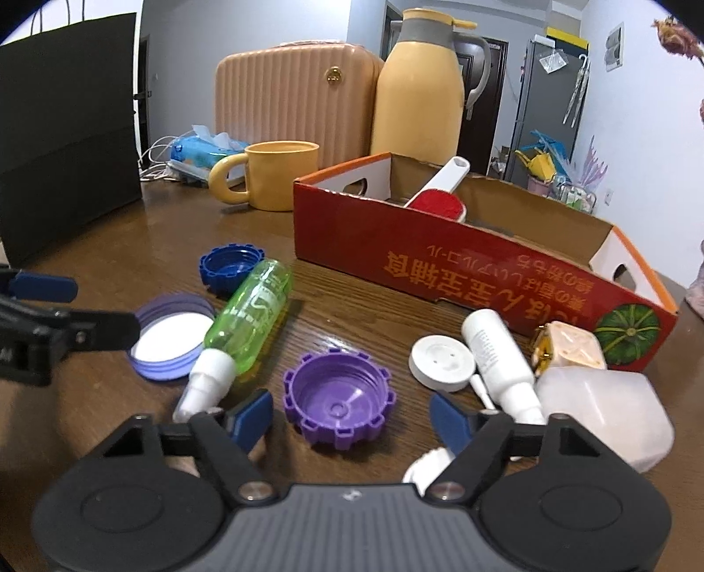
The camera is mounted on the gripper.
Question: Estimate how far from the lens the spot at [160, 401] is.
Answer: 15.7 cm

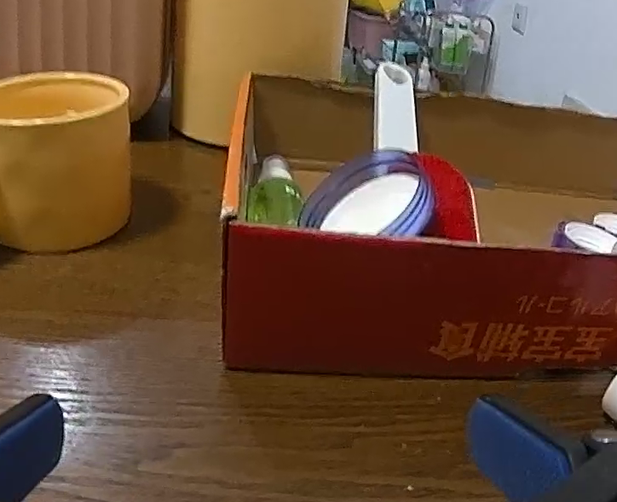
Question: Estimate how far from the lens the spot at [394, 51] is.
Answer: 232.2 cm

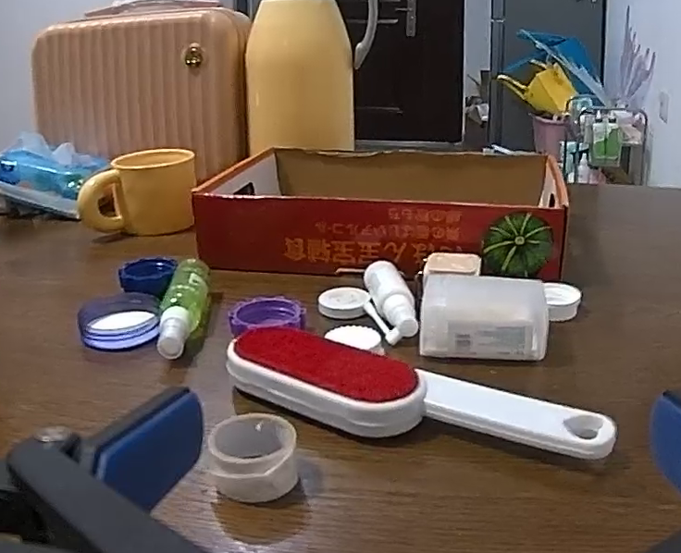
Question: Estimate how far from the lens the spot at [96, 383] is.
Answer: 43.6 cm

